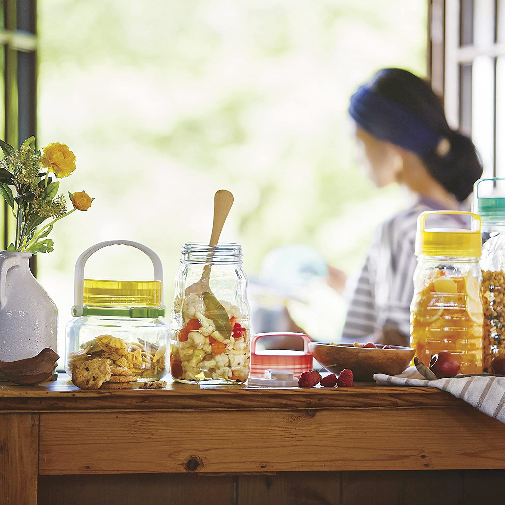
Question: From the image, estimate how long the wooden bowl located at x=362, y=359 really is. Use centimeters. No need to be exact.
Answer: 15 centimeters

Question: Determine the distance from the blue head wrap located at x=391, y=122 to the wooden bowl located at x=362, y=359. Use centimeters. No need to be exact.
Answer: 49 centimeters

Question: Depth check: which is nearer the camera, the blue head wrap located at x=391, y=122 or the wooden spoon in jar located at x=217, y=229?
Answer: the wooden spoon in jar

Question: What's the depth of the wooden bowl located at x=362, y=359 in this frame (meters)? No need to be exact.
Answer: 1.43 meters

